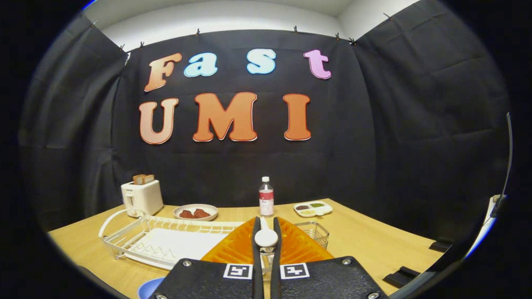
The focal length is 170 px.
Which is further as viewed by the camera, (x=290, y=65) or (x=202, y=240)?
(x=290, y=65)

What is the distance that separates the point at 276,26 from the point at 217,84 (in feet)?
2.59

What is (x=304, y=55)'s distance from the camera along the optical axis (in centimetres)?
97.6

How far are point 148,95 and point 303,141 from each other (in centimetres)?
101.4

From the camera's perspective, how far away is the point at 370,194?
0.87 meters

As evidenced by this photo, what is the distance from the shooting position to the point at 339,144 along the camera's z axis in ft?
3.08

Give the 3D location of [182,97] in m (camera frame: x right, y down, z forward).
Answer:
(-0.486, -0.348, 0.881)

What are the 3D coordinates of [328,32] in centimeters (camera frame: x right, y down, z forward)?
(54.9, -115.6, 106.3)

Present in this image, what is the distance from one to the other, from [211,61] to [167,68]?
30.6cm

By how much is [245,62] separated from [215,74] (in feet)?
0.67

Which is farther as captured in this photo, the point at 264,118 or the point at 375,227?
the point at 264,118

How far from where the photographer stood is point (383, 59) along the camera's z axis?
759 millimetres

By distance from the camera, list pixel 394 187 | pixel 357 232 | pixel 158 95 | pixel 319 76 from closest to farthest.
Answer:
pixel 357 232
pixel 394 187
pixel 158 95
pixel 319 76

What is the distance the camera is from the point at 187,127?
0.87 meters

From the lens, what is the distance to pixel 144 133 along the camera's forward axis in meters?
0.84

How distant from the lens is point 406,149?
70.4 centimetres

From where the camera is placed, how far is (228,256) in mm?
80
